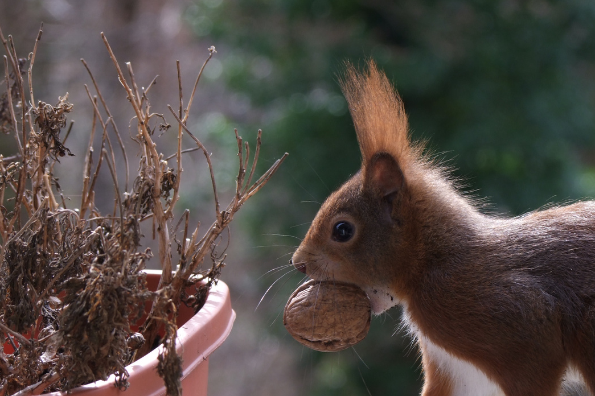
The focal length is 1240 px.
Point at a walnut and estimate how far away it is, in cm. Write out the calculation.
Pixel: (328, 315)
Edges: (283, 313), (371, 316)
Span in pixels = √((371 - 283)² + (316 - 313)²) = 88 px
Real span ≈ 3.7 cm
Depth = focal length · real span / span in pixels = 1240 · 3.7 / 88 = 52.1 cm
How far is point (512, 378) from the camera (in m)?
0.488
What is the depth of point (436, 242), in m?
0.528
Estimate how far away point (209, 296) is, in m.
0.495
